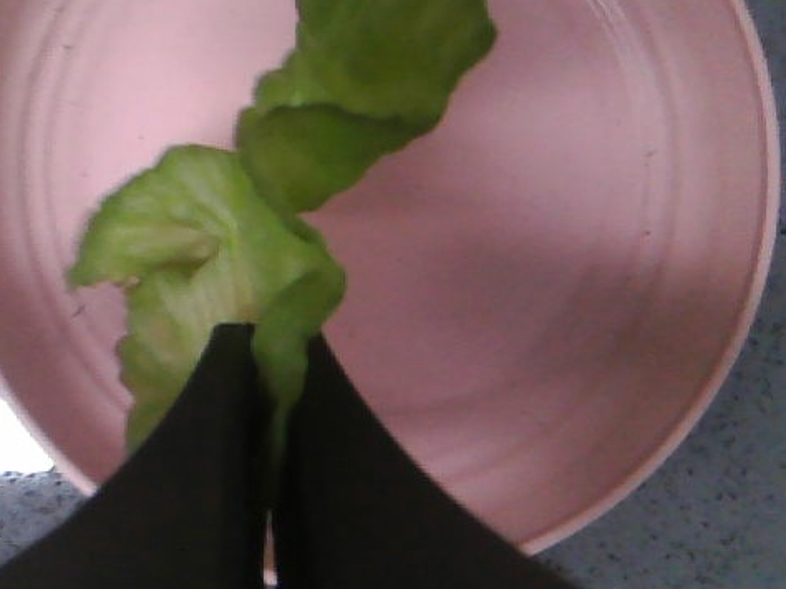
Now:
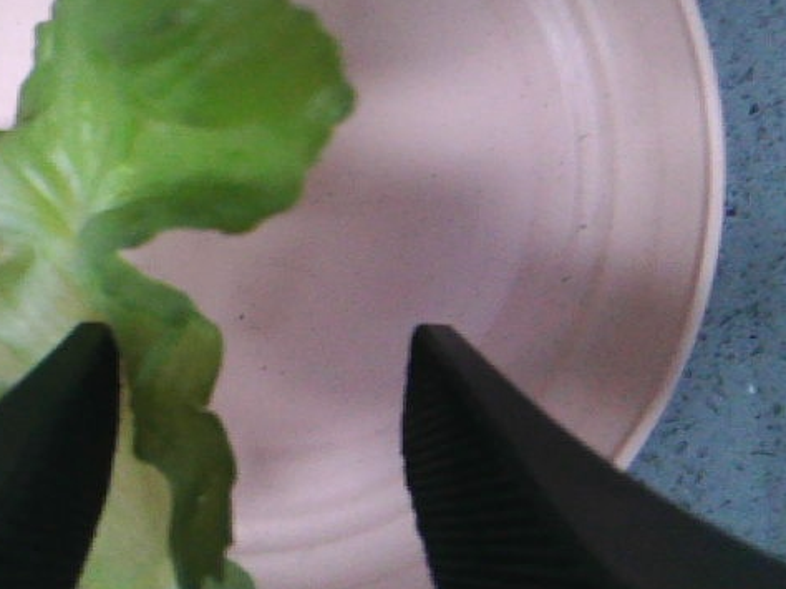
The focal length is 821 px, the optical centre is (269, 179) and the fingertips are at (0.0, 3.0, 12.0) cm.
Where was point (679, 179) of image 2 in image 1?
[737, 194]
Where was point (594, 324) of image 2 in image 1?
[653, 319]
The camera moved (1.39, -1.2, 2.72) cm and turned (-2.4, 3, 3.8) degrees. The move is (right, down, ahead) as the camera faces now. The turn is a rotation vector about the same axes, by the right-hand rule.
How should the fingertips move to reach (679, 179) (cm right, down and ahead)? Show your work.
Same point in image 1: (737, 194)
Lens distortion: small
Corrected for the turn = (737, 194) rotated by (2.4, -3, -3.8) degrees = (681, 131)
Shift in y = 131 - 179 = -48 px
Pixels from centre = 131 - 179 = -48 px
Depth = (focal length * move down - pixels from centre * move ahead) / shift = (821 * (-1.2) - (-48) * 2.72) / (-48) = (-985.2 - (-130.56)) / (-48) = -854.64 / (-48) = 17.8 cm
Right of the camera = (x - centre x) * depth / focal length = (679 - 269) * 17.8 / 821 = 8.9 cm
Down from the camera = (y - centre y) * depth / focal length = (179 - 179) * 17.8 / 821 = 0.0 cm
Offset = (right, down, depth) - fingertips = (8.9, 0.0, 17.8) - (0.0, 3.0, 12.0) = (8.9, -3.0, 5.8) cm
Between the fingers? no
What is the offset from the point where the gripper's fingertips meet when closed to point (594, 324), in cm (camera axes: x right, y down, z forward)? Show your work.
Same point in image 1: (653, 319)
Lens distortion: small
Corrected for the turn = (653, 319) rotated by (2.4, -3, -3.8) degrees = (607, 258)
Shift in y = 258 - 324 = -66 px
Pixels from centre = 258 - 179 = 79 px
Depth = (focal length * move down - pixels from centre * move ahead) / shift = (821 * (-1.2) - 79 * 2.72) / (-66) = (-985.2 - 214.88) / (-66) = -1200.08 / (-66) = 18.2 cm
Right of the camera = (x - centre x) * depth / focal length = (594 - 269) * 18.2 / 821 = 7.2 cm
Down from the camera = (y - centre y) * depth / focal length = (324 - 179) * 18.2 / 821 = 3.2 cm
Offset = (right, down, depth) - fingertips = (7.2, 3.2, 18.2) - (0.0, 3.0, 12.0) = (7.2, 0.2, 6.2) cm
Between the fingers? no
